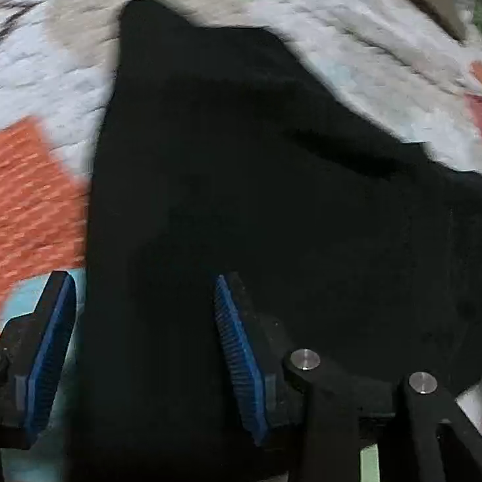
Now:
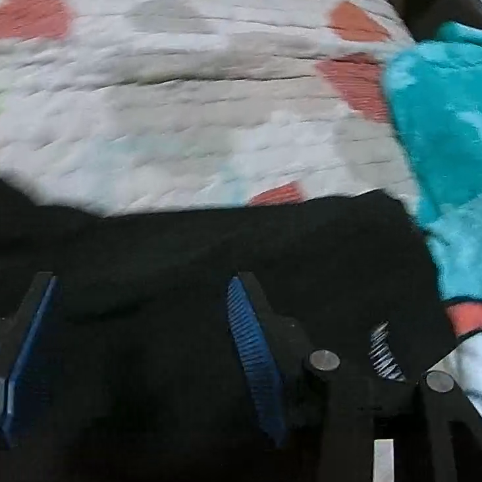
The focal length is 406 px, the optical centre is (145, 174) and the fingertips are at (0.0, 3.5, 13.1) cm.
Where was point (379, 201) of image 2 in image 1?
out of view
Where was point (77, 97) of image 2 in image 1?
[313, 23]
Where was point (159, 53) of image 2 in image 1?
[372, 23]
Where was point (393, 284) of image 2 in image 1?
out of view
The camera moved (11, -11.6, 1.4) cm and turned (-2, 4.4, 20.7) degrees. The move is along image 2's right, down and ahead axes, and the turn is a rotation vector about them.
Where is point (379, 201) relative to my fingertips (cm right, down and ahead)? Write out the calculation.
Match in image 1: out of view, so can't triangulate
Estimated depth: about 24.9 cm
Right of the camera: about 16.3 cm
Down from the camera: about 1.9 cm
From the fingertips = (right, down, depth) - fingertips = (16.3, 1.9, 24.9) - (0.0, 3.5, 13.1) = (16.3, -1.6, 11.8) cm
Would the fingertips close on that exact spot? no
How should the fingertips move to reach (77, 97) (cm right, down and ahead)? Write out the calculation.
Match in image 1: (313, 23)
Lens distortion: too large to triangulate
Estimated depth: about 28.4 cm
Right of the camera: about -4.9 cm
Down from the camera: about -5.5 cm
From the fingertips = (right, down, depth) - fingertips = (-4.9, -5.5, 28.4) - (0.0, 3.5, 13.1) = (-4.9, -9.0, 15.3) cm
Would the fingertips close on that exact spot? no
